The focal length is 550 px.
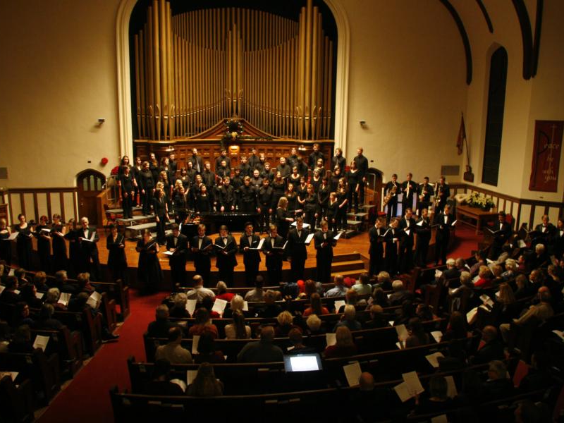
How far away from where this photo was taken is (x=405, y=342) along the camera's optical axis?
648 cm

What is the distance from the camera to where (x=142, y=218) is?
13.8 m

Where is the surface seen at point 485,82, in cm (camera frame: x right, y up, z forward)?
(589, 375, 1577)

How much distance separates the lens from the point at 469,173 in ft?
54.9

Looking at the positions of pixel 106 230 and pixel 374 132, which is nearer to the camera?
pixel 106 230

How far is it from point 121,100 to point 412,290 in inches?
391

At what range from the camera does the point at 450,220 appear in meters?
12.0

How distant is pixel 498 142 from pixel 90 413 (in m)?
13.1

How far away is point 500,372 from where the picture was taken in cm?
527

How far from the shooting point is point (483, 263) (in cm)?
938

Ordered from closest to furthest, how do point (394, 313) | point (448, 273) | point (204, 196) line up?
point (394, 313) → point (448, 273) → point (204, 196)

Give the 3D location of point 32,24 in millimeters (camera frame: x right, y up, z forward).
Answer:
(-6767, 5083, 14831)

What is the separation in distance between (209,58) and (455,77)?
24.5 feet

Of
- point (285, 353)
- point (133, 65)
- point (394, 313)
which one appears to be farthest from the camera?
point (133, 65)

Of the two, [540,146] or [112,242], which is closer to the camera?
[112,242]

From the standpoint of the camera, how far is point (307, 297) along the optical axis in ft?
26.8

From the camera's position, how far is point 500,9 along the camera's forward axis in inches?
551

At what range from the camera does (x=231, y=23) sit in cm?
1597

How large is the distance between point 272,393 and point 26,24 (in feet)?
43.7

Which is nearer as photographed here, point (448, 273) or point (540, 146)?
point (448, 273)

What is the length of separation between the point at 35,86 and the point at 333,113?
8.50 m

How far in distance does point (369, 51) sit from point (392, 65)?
2.71ft

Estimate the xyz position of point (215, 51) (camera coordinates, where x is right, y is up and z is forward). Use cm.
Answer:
(-194, 468, 1592)
